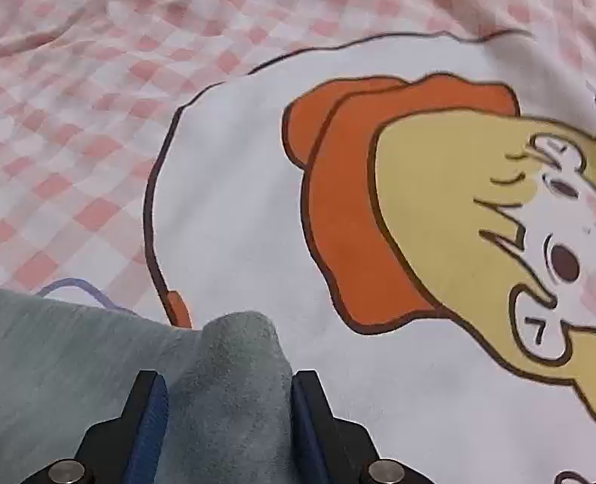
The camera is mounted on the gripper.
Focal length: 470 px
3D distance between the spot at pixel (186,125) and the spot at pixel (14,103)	14.5cm
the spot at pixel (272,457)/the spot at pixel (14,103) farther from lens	the spot at pixel (14,103)
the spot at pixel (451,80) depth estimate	25.0cm
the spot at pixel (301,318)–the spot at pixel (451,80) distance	18.3cm
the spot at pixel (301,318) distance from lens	14.2cm
